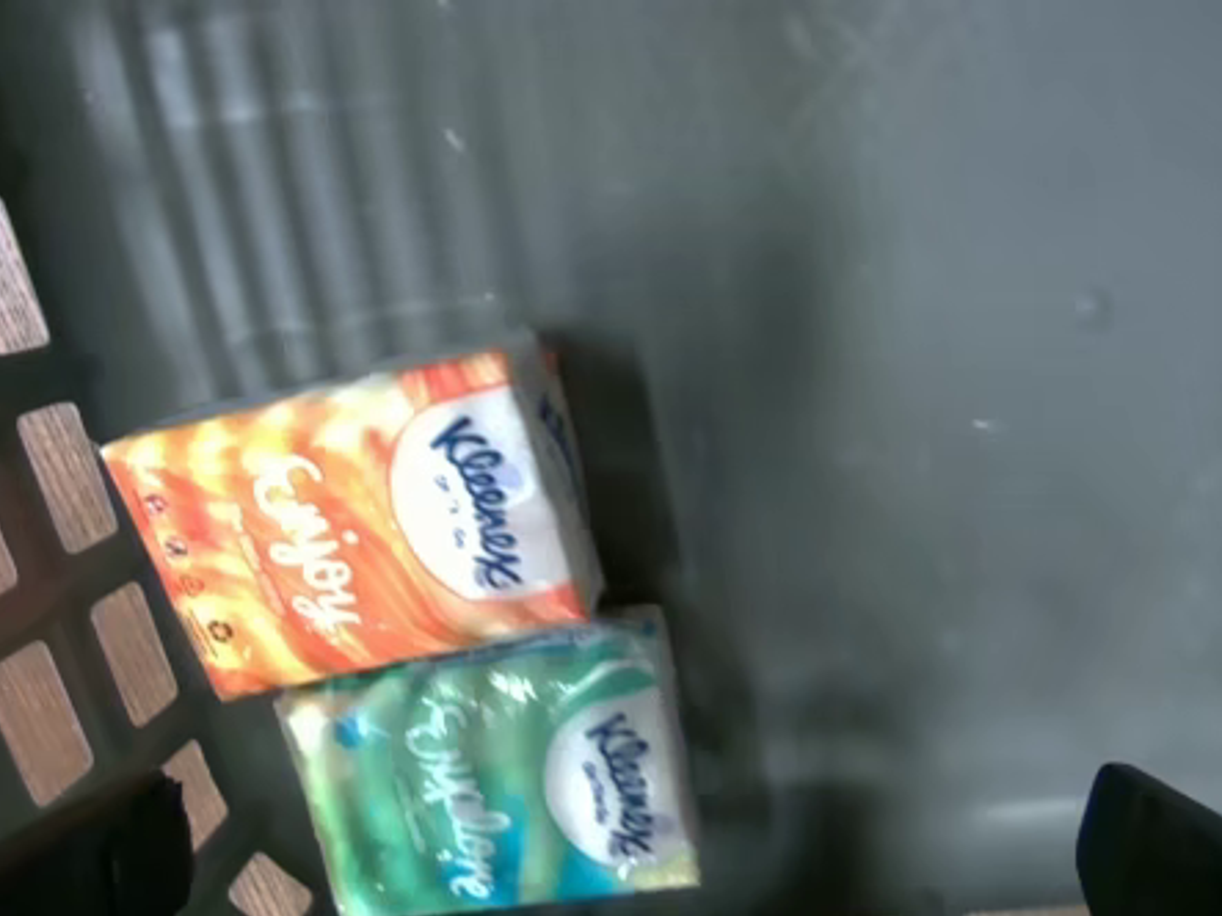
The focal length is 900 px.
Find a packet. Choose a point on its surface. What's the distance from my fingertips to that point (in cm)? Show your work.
Where the fingertips would meet: pixel (626, 814), depth ≈ 9.5 cm
Packet: pixel (489, 757), depth ≈ 16.4 cm
Ahead = object depth − fingertip depth = 16.4 − 9.5 = 6.9 cm
Right of the fingertips ≈ -2.6 cm
Down from the fingertips ≈ 1.4 cm
Total distance = √(ahead² + right² + down²) = √(6.9² + (-2.6)² + 1.4²) = 7.5 cm
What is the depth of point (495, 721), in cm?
16.3
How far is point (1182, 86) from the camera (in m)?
0.145
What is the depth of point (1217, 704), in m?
0.178
